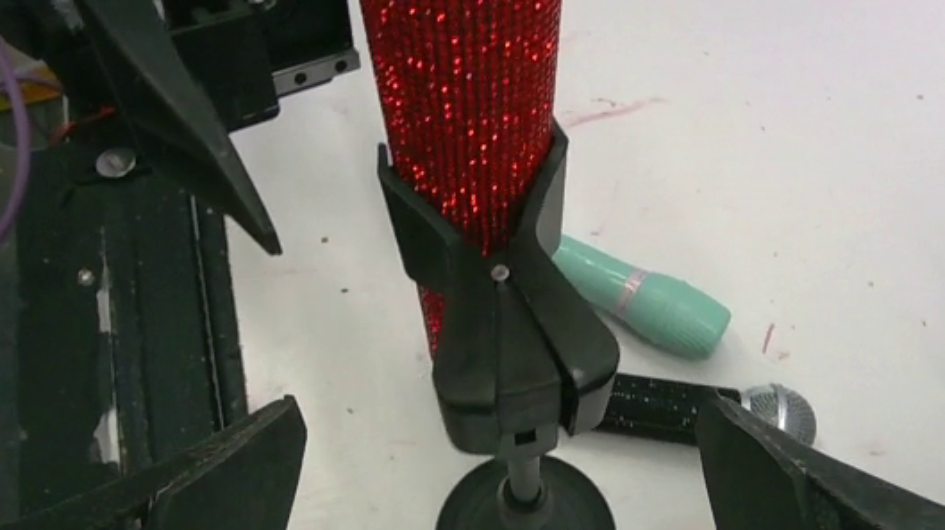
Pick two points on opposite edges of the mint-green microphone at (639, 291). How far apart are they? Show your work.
Actual span ≈ 3.7 cm
Opposite edges: (624, 323), (649, 272)
Span in pixels = √((649 - 624)² + (323 - 272)²) = 57 px
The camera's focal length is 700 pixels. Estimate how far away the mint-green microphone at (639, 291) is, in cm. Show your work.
Distance = focal length · actual span / span in pixels = 700 · 3.7 / 57 = 45.4 cm
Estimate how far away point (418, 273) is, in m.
0.18
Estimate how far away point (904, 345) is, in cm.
48.4
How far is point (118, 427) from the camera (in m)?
0.46
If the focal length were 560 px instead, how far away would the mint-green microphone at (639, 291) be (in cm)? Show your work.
Distance = focal length · actual span / span in pixels = 560 · 3.7 / 57 = 36.4 cm
